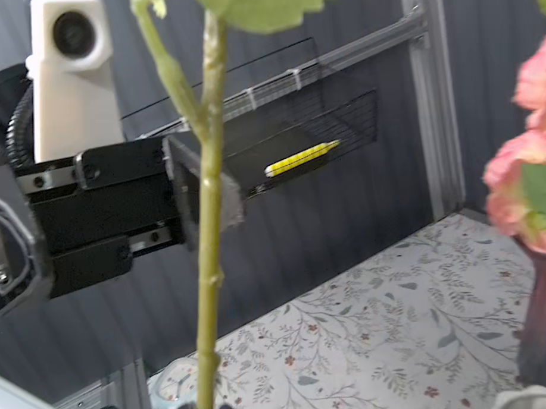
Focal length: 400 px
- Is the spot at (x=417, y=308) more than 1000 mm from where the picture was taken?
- no
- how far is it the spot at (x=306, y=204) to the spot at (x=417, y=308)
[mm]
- Around 265 mm.
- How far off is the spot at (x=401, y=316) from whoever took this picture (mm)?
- The spot at (x=401, y=316) sits about 704 mm away.
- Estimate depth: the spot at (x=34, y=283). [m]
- 0.139 m, roughly.
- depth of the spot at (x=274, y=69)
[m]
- 0.716 m from the camera.
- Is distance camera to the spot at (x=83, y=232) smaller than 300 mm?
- yes
